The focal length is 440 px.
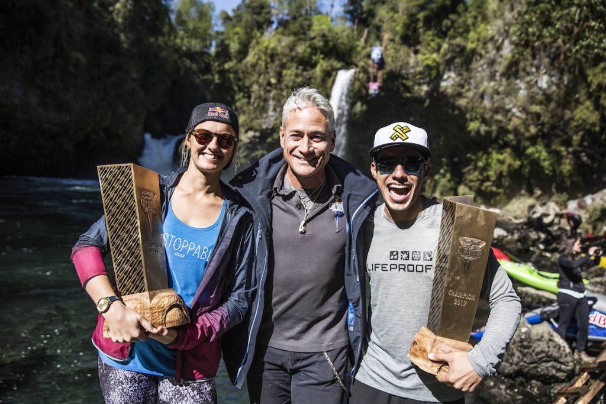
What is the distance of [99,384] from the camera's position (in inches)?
192

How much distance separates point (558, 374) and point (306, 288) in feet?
16.3

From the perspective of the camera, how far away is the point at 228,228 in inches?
83.9

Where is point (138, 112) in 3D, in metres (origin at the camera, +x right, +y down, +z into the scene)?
(-9.51, -5.19, 25.11)

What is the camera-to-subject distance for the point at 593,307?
6.42 meters

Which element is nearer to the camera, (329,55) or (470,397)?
(470,397)

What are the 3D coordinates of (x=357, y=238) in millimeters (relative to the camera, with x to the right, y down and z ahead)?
(264, 176, 2119)

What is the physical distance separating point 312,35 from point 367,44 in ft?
9.98

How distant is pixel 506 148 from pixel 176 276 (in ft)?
70.5

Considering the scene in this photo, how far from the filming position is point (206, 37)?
44875 mm

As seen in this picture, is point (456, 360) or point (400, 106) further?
point (400, 106)

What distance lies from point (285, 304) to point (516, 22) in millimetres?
20488

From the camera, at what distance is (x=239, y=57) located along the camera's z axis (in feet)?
91.1

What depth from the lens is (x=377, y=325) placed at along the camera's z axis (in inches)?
81.3

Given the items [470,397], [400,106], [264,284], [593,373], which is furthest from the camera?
[400,106]

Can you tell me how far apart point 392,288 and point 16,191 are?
1946 centimetres

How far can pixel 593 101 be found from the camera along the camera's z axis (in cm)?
1716

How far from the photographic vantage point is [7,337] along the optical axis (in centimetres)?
567

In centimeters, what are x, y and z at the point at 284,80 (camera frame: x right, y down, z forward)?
(-104, -697, 2502)

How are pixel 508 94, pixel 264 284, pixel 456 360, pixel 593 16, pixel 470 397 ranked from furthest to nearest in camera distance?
1. pixel 508 94
2. pixel 593 16
3. pixel 470 397
4. pixel 264 284
5. pixel 456 360

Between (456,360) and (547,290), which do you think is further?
(547,290)

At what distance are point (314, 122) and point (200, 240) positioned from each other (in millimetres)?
803

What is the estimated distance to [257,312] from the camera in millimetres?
2137
